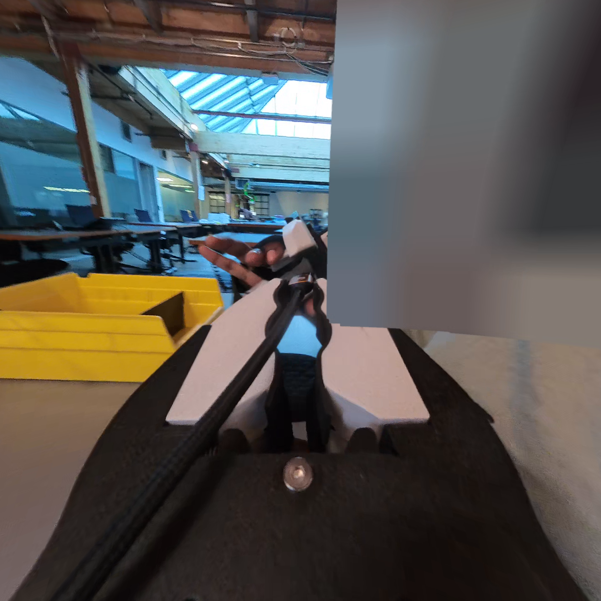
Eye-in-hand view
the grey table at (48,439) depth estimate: 24.7 centimeters.
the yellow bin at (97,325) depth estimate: 29.9 centimeters.
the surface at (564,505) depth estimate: 12.5 centimeters.
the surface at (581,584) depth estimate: 10.9 centimeters.
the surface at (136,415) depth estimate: 6.4 centimeters.
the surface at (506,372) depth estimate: 18.3 centimeters.
